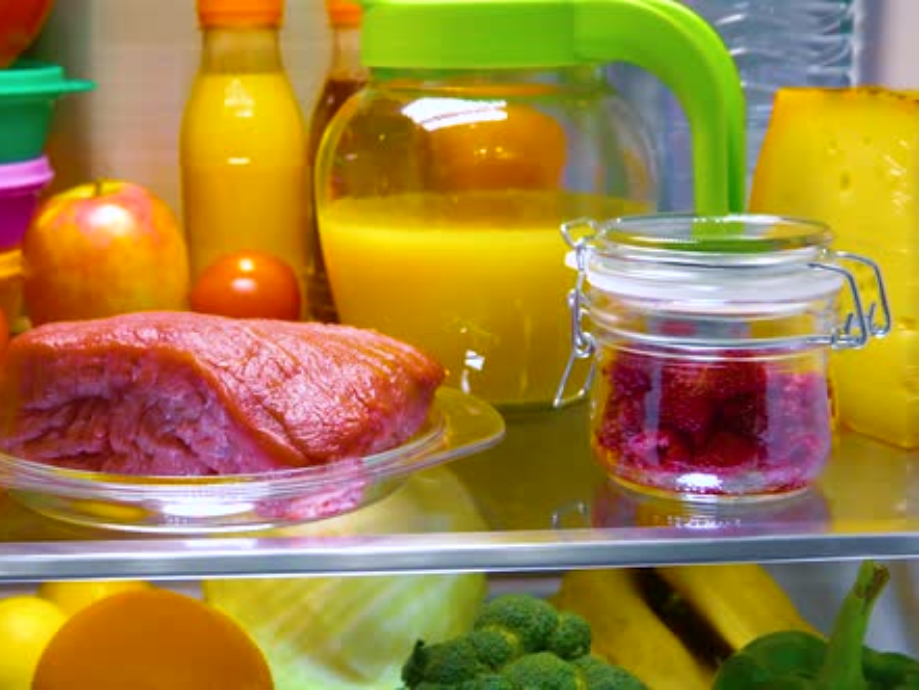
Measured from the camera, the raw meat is 89.2 cm away.
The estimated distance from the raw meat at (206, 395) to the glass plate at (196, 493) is 4.2 cm.
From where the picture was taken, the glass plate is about 87.0 cm away.
